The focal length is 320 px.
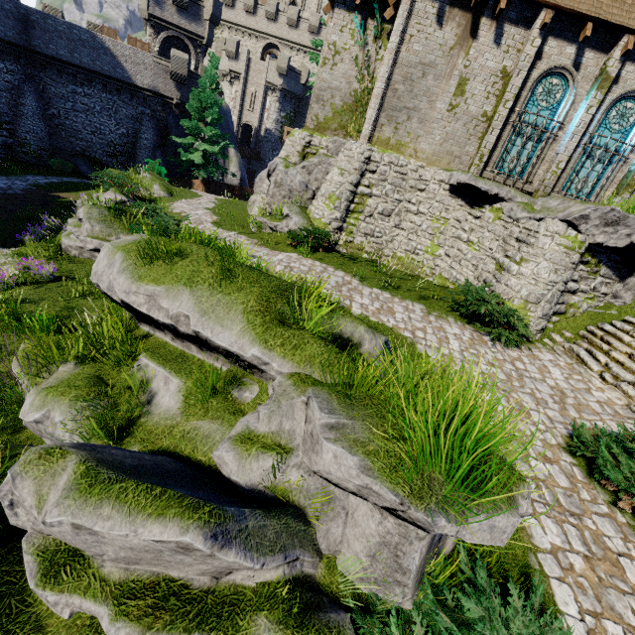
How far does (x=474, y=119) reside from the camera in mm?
12953

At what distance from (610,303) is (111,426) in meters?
14.6

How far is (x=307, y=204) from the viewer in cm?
1559

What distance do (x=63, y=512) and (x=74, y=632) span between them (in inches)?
40.1

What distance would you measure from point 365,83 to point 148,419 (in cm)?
1727

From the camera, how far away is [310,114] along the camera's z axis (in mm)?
16203

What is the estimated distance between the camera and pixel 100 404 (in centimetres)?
526

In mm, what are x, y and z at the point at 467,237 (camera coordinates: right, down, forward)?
(6022, -3200, 12719)

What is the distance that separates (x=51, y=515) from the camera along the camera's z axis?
7.68 feet

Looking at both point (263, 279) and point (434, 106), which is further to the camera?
point (434, 106)

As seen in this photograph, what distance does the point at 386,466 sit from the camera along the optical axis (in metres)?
2.79

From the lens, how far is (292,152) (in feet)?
52.9

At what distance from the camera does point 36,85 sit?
25.2 meters

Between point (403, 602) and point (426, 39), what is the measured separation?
54.1ft

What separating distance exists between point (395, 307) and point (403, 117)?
8.93m

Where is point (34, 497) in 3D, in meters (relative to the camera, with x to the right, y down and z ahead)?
(-2.40, 1.53, 2.69)

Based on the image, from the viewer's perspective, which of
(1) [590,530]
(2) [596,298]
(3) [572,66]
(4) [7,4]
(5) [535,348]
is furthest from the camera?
(4) [7,4]

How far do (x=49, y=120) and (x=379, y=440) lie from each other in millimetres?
37276

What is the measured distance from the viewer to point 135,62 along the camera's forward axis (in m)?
26.3

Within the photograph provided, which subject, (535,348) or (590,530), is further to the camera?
(535,348)

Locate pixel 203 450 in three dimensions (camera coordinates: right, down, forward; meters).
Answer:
(-1.57, 1.85, 4.40)

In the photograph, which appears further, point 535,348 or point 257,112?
point 257,112

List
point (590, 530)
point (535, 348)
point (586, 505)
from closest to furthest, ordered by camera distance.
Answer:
1. point (590, 530)
2. point (586, 505)
3. point (535, 348)
